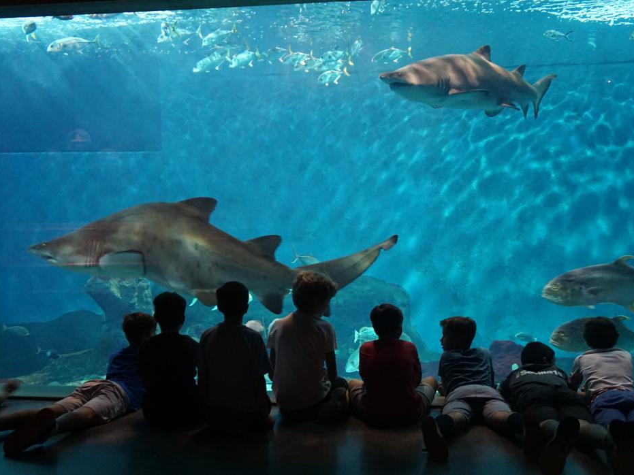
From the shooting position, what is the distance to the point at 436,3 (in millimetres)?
16036

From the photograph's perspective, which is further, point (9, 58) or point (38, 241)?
point (9, 58)

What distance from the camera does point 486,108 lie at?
5235 millimetres

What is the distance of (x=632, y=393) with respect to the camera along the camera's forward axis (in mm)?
2678

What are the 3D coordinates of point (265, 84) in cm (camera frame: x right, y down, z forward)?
(-243, -733, 2424)

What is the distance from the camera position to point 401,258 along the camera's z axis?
67.0ft

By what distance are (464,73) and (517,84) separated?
726 millimetres

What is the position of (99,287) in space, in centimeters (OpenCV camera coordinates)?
(-559, 129, 1345)

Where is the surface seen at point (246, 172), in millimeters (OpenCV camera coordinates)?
(-3222, -2996, 23475)

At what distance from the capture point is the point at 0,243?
40.3 ft

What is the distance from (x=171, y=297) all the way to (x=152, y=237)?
916 mm

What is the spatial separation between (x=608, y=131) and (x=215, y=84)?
18402mm

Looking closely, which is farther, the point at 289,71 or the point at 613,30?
the point at 289,71

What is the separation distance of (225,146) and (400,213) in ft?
29.4

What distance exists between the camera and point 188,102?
25080 mm

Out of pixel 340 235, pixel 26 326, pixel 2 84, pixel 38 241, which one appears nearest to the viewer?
pixel 38 241

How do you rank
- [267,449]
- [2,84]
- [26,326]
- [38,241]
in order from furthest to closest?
[26,326] → [2,84] → [38,241] → [267,449]

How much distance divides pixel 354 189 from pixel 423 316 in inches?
249

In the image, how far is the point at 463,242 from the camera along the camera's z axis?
19029 mm

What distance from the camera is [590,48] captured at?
61.9 feet

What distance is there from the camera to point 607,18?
16.5m

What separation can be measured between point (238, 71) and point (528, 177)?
1479 cm

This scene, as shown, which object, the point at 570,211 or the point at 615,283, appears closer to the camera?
the point at 615,283
